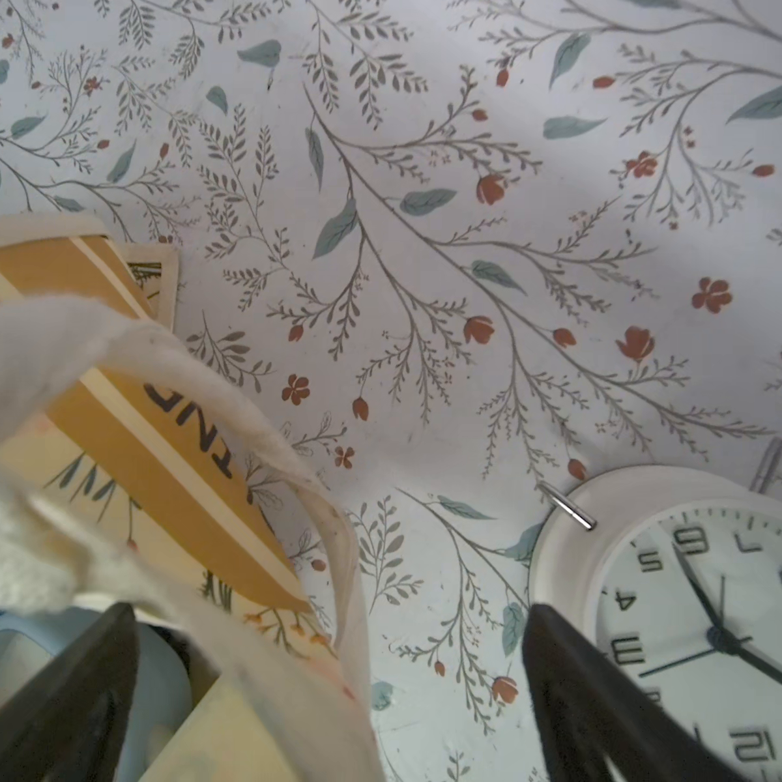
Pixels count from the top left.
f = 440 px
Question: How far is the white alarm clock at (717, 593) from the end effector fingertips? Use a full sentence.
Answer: The gap between the jaw tips and the white alarm clock at (717, 593) is about 0.159 metres.

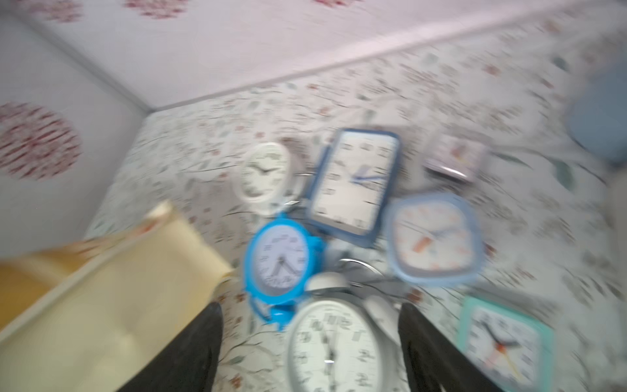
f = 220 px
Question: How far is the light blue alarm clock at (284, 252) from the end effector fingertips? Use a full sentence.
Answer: The gap between the jaw tips and the light blue alarm clock at (284, 252) is about 0.216 metres.

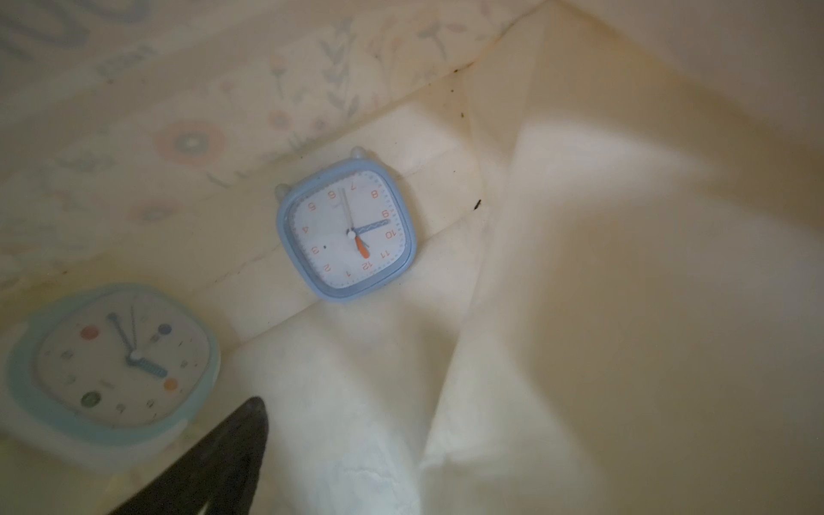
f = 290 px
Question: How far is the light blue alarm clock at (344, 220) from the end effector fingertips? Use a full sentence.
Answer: The gap between the jaw tips and the light blue alarm clock at (344, 220) is about 0.200 metres.

